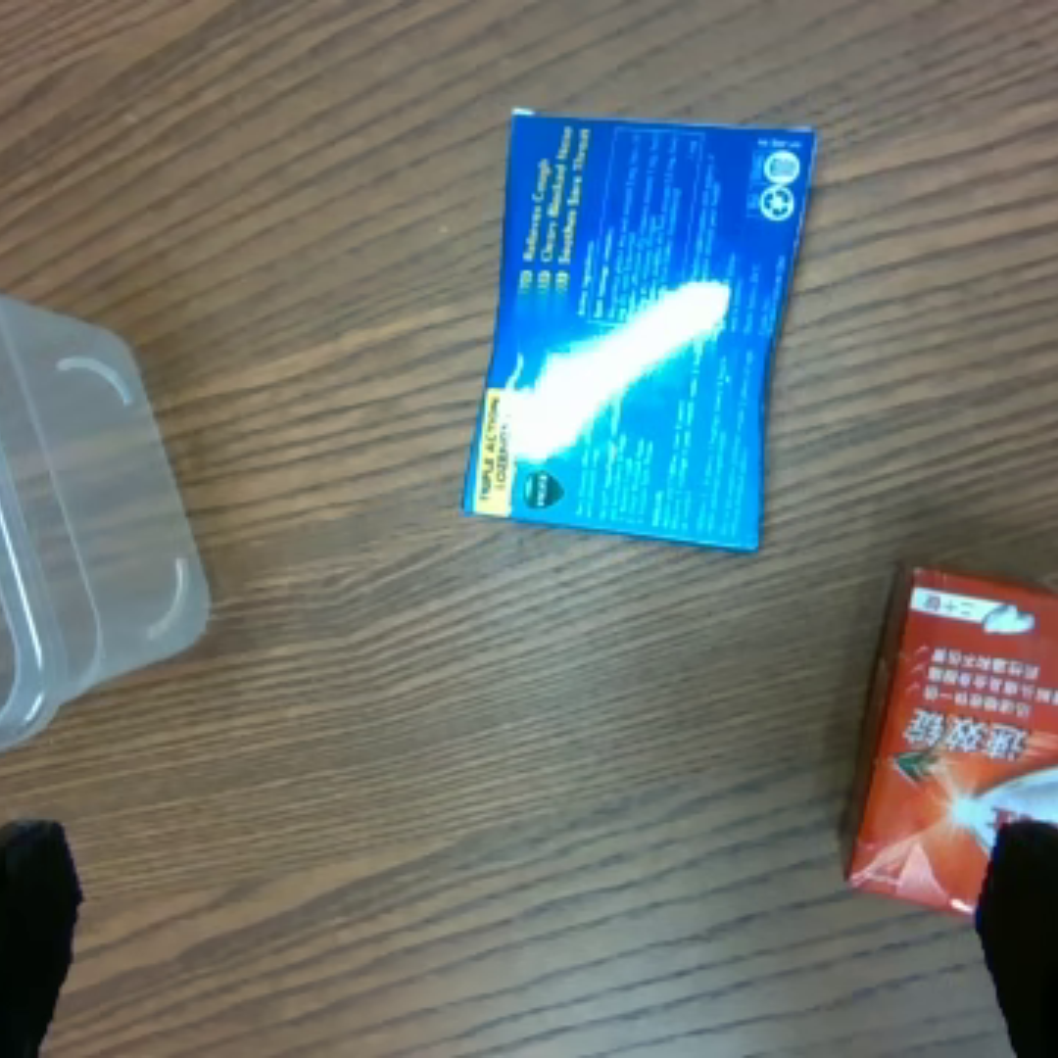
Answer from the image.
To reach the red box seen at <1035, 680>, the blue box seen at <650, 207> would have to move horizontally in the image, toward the right.
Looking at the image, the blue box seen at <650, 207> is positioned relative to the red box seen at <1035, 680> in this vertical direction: up.
